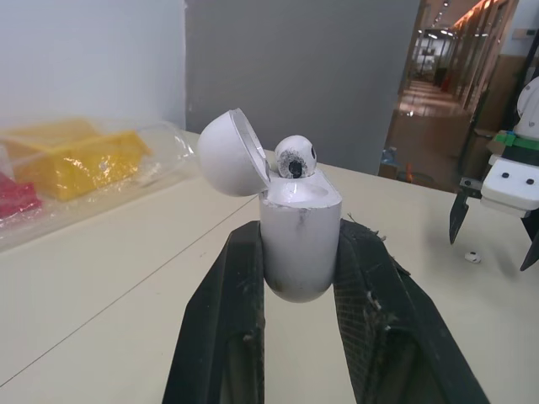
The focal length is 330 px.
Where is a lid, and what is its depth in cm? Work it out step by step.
Location: (232, 160)
Opposite edges: (212, 121), (249, 195)
Apparent size = sqrt((249 - 212)^2 + (195 - 121)^2) = 83 px
Real size ≈ 1.9 cm
Depth = focal length * real size / apparent size = 330 * 1.9 / 83 = 7.6 cm
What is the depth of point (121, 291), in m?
0.304
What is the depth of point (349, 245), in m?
0.077
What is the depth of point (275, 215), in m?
0.075
